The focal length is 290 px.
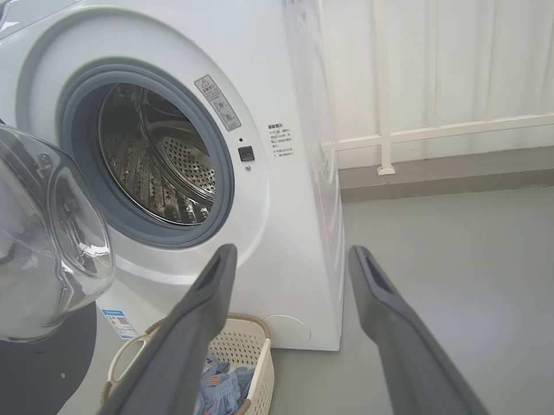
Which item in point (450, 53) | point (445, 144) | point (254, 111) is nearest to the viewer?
point (254, 111)

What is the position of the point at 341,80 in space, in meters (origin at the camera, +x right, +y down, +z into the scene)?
(0.254, -0.506, 1.113)

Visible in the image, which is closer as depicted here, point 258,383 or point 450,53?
point 258,383

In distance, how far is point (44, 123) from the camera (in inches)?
19.07

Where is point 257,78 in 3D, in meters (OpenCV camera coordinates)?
(-0.026, -0.163, 0.356)

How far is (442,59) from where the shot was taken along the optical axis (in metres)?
1.024

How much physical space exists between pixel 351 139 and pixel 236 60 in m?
0.945

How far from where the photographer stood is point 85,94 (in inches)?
17.33

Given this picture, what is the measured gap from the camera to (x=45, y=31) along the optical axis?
15.27 inches

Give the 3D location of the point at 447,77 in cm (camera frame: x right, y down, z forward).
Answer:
(64.9, -49.7, 104.8)

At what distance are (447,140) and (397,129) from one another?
24.7 cm

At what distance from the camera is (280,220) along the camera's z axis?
1.477ft

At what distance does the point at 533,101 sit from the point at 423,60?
1.447ft

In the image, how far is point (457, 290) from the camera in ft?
2.243

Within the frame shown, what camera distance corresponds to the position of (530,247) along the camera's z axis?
0.757 m

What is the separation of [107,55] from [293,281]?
1.501 ft

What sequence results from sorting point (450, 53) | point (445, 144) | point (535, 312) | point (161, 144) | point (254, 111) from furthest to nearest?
point (445, 144)
point (450, 53)
point (161, 144)
point (535, 312)
point (254, 111)

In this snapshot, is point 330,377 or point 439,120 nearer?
point 330,377

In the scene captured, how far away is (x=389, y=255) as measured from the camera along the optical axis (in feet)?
2.872

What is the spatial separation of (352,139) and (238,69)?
932 mm

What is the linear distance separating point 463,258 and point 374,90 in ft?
2.308

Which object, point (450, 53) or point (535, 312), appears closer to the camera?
point (535, 312)

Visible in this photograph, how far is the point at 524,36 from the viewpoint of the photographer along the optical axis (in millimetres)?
922
